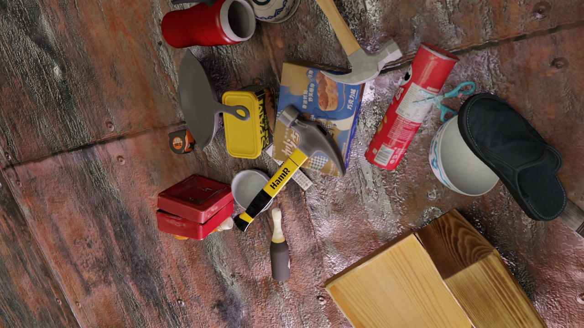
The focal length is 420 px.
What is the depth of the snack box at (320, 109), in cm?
83.5
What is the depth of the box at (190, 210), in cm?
97.8
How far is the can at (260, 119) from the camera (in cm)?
87.1
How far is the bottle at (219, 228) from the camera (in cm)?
105.5
